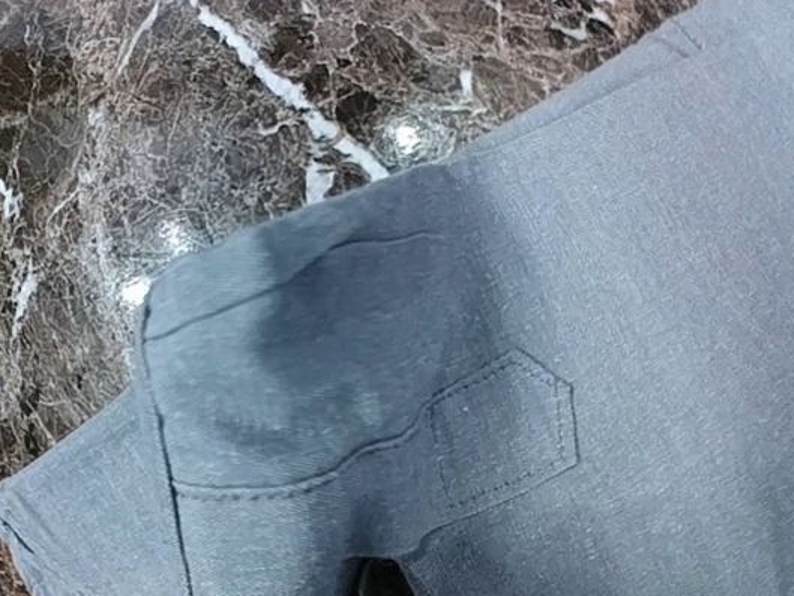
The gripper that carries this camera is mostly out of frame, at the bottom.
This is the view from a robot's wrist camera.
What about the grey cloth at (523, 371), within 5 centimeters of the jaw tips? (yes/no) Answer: no
